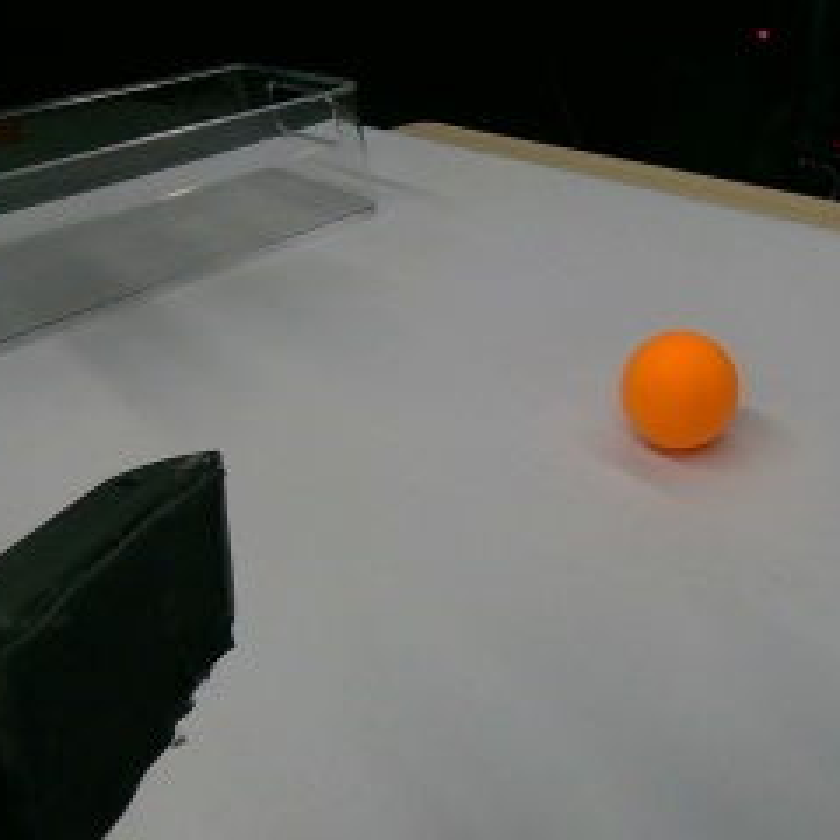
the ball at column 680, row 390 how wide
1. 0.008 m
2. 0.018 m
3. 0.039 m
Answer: 3
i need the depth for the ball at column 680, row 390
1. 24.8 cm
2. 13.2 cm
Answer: 1
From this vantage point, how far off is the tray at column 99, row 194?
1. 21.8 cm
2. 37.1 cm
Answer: 2
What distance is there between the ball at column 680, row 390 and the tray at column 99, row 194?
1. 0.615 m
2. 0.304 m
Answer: 2
